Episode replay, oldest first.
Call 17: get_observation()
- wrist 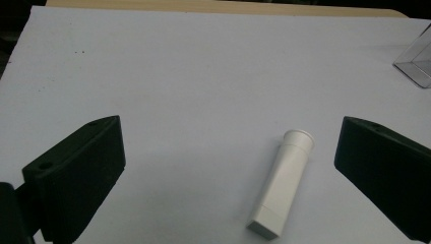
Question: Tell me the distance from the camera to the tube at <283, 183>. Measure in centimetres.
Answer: I'd say 15.8 centimeters.

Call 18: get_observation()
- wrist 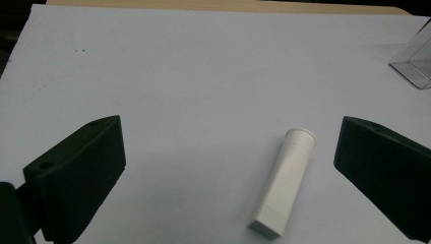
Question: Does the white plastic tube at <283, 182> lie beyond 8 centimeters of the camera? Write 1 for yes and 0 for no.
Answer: 1

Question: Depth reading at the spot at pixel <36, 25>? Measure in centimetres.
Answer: About 24.9 centimeters.

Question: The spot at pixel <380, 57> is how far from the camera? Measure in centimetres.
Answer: The depth is 33.9 centimeters.

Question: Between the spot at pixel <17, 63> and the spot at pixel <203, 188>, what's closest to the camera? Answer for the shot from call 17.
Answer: That would be the spot at pixel <203, 188>.

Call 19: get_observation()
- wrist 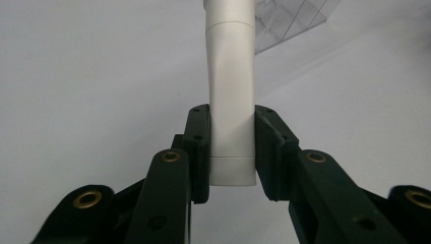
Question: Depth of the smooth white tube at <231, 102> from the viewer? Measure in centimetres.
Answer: It's 8.3 centimeters away.

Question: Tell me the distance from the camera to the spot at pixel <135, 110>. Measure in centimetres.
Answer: 17.4 centimeters.

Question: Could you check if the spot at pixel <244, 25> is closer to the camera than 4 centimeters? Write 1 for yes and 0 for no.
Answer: 0

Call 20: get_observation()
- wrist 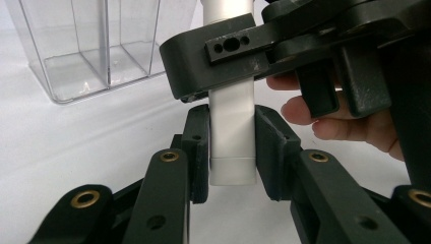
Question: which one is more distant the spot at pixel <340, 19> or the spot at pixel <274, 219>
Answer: The spot at pixel <274, 219> is the farther one.

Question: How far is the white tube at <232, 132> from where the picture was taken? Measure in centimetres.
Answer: The depth is 8.7 centimeters.

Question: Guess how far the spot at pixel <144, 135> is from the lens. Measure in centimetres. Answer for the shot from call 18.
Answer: Roughly 18.7 centimeters from the viewpoint.

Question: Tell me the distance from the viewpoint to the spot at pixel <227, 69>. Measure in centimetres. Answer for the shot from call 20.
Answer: Maybe 7.9 centimeters.

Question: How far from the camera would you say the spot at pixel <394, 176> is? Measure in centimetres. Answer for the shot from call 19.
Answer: Its depth is about 18.5 centimeters.

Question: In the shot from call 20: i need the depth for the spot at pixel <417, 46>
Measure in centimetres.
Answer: It's about 10.2 centimeters away.

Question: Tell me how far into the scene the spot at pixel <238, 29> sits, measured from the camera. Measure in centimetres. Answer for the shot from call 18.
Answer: Roughly 32.1 centimeters from the viewpoint.

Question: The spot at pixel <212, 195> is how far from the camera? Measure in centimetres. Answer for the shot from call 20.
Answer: 16.6 centimeters, roughly.

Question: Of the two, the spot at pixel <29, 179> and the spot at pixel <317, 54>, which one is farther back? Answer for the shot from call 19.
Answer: The spot at pixel <317, 54>.

